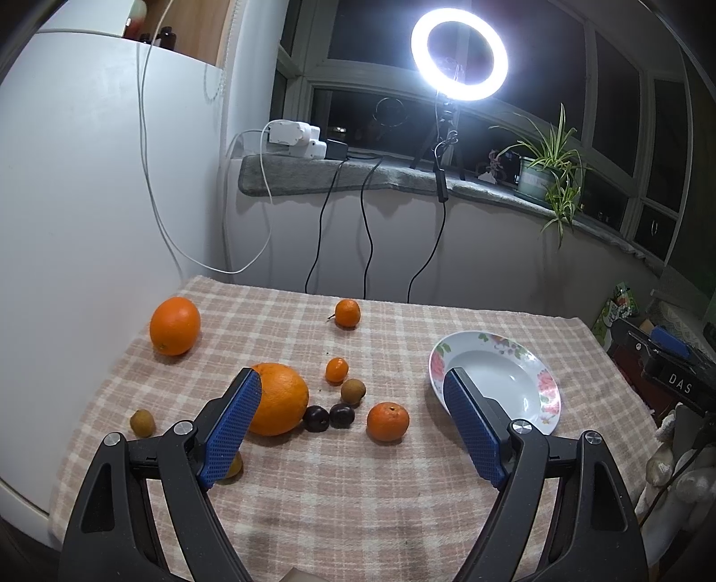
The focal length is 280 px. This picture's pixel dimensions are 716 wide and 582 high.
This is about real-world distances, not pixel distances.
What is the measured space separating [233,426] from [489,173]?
1.285m

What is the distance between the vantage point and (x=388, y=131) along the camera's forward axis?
3.727ft

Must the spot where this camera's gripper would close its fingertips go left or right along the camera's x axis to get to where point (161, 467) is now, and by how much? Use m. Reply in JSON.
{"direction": "left", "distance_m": 0.051}

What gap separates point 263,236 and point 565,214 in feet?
2.138

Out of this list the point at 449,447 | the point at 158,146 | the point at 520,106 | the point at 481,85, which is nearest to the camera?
the point at 449,447

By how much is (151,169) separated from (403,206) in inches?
18.38

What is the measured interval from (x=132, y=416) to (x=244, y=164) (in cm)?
48.9

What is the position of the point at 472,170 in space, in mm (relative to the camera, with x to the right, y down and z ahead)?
(587, -620, 1153)

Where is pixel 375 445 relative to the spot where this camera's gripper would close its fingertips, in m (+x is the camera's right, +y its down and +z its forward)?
(0.021, 0.103, 0.098)

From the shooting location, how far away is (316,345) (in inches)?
13.33

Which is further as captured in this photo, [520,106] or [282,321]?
[520,106]

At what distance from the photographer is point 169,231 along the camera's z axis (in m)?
0.357

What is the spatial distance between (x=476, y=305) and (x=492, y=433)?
663 millimetres

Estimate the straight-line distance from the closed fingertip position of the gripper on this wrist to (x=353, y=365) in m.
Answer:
0.193

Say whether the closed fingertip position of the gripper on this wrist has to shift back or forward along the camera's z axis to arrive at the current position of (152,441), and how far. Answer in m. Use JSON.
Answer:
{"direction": "back", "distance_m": 0.071}

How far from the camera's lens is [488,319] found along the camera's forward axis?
0.438m

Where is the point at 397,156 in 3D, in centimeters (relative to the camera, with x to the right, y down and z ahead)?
(22.0, -68.7, 120.5)

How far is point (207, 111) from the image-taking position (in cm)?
36.7

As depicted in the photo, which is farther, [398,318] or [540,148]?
[540,148]

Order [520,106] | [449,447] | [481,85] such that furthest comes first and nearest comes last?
[520,106] > [481,85] > [449,447]

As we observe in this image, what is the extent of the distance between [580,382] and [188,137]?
0.751 m

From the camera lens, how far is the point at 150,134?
9.63 inches

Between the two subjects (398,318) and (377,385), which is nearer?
(377,385)

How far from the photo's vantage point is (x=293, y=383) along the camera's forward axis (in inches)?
8.76

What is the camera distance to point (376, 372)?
315 mm

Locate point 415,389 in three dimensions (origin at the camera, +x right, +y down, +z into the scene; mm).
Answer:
(73, 105, 297)

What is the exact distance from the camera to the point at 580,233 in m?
0.544
